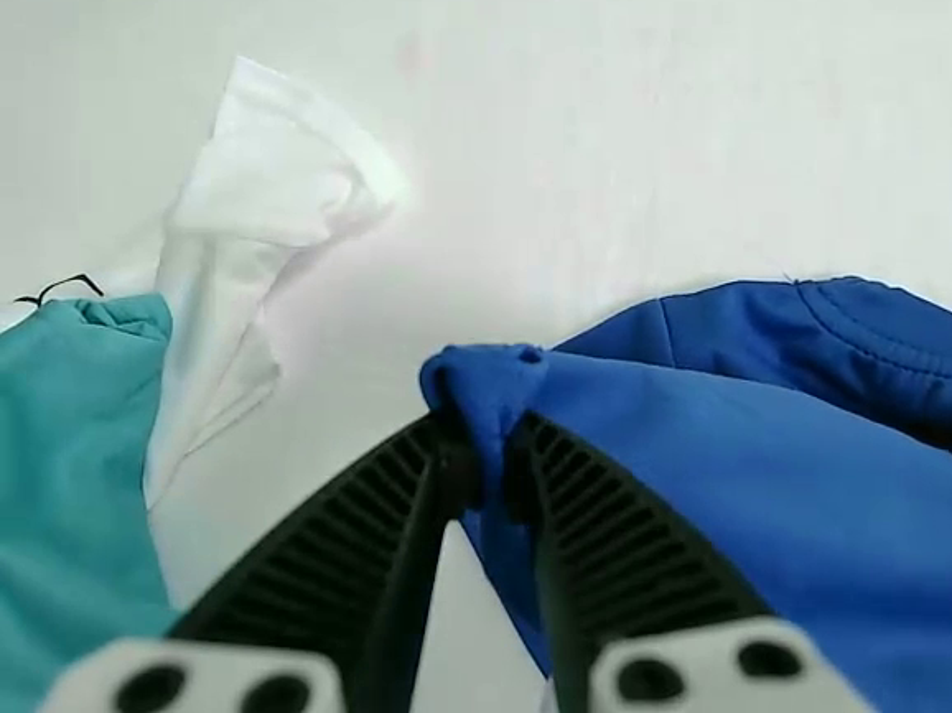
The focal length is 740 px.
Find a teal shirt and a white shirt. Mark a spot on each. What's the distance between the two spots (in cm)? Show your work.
Teal shirt: at (66, 468), depth ≈ 28.2 cm
White shirt: at (266, 237), depth ≈ 30.1 cm
Gap across the image ≈ 11.2 cm
Depth gap = 30.1 - 28.2 = 1.9 cm
Total distance = sqrt(gap across the image^2 + depth gap^2) = sqrt(11.2^2 + 1.9^2) = 11.4 cm
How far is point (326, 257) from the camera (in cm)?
31.6
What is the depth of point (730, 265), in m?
0.278
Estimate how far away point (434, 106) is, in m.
0.334
